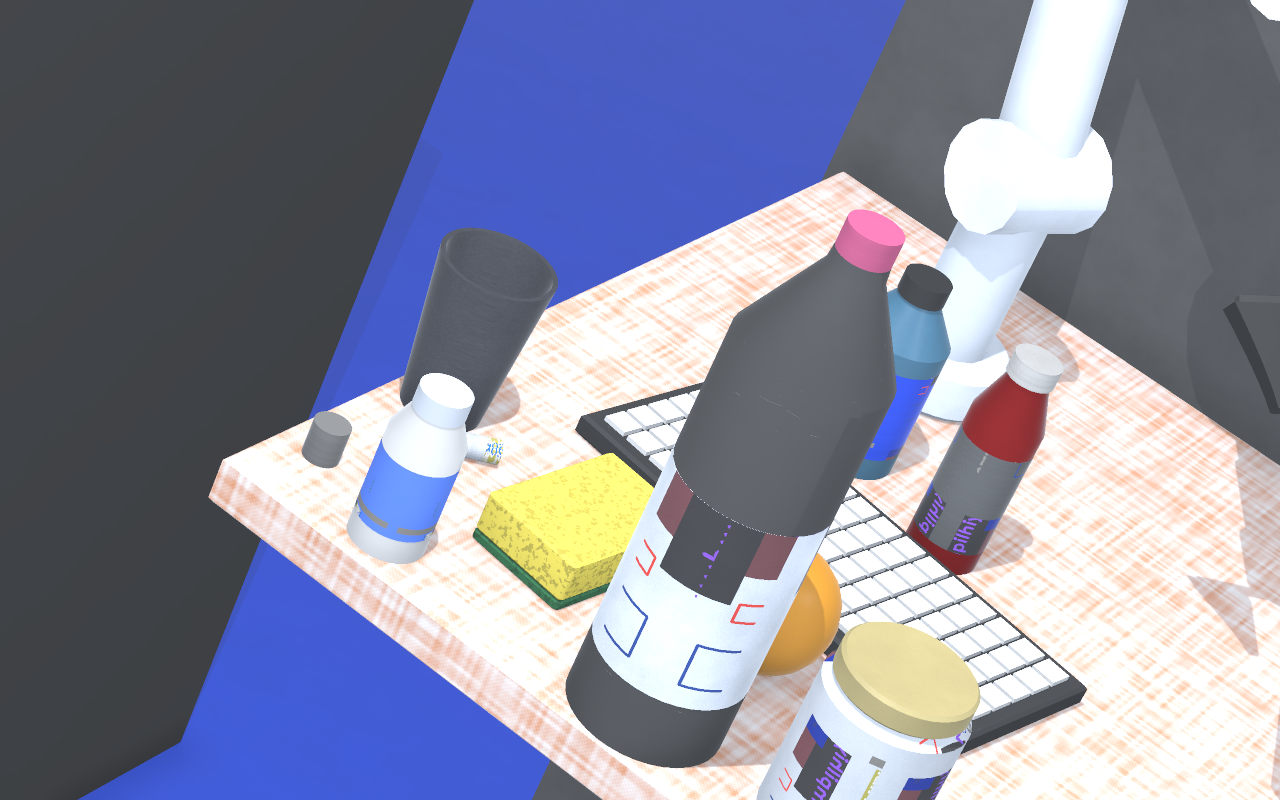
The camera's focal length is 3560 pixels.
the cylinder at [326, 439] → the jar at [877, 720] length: 0.36m.
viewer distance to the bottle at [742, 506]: 1.74m.
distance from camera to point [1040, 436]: 2.04m.
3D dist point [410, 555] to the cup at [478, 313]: 0.15m.
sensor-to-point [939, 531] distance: 2.07m.
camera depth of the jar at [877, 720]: 1.75m.
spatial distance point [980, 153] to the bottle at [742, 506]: 0.49m.
